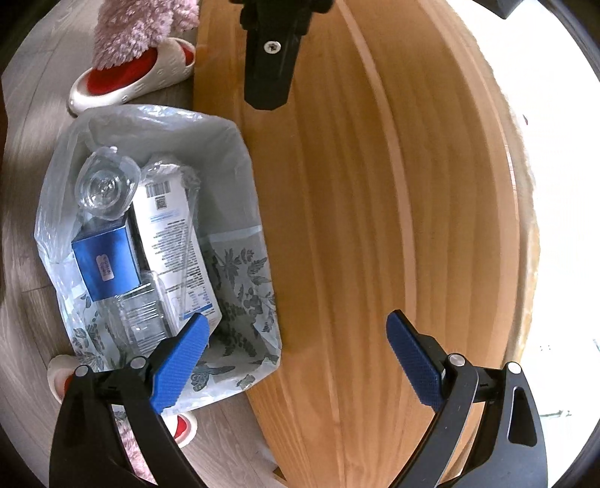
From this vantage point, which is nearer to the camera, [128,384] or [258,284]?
[128,384]

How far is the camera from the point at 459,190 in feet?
0.383

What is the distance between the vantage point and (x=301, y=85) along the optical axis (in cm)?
16.9

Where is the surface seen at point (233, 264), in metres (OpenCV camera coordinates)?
(-0.072, 0.017, 0.250)

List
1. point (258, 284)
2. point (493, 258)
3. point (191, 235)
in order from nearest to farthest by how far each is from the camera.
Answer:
point (493, 258) → point (258, 284) → point (191, 235)

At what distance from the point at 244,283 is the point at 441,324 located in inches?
7.61

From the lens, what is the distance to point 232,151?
0.711 ft

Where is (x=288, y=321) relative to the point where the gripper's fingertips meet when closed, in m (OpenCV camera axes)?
(-0.011, 0.039, 0.101)

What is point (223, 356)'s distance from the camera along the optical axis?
0.802 ft

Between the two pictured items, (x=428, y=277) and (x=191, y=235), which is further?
(x=191, y=235)

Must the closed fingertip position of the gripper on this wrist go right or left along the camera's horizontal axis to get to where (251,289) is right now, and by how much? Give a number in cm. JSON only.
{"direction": "left", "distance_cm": 5.1}

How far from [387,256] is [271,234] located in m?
0.113

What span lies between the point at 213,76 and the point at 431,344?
1.270ft

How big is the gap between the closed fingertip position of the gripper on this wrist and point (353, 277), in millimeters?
64

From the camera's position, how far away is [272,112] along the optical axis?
19.5cm

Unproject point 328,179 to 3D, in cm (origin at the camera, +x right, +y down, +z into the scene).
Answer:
(2.3, -5.3, 17.3)

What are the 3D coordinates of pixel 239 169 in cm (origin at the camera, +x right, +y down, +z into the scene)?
(-6.0, -8.0, 22.0)

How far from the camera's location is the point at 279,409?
11.22 inches

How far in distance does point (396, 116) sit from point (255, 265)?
0.186 metres

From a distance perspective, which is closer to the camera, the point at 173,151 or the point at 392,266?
the point at 392,266

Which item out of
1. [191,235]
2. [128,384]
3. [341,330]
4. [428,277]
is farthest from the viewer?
[191,235]

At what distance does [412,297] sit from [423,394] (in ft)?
0.300

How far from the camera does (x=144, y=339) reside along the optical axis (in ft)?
0.605

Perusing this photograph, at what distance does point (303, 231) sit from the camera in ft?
0.647

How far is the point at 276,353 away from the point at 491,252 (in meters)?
0.219

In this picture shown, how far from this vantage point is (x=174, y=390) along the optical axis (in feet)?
0.216

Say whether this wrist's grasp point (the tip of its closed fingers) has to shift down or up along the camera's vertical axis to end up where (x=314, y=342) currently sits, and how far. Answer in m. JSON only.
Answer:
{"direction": "down", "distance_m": 0.055}
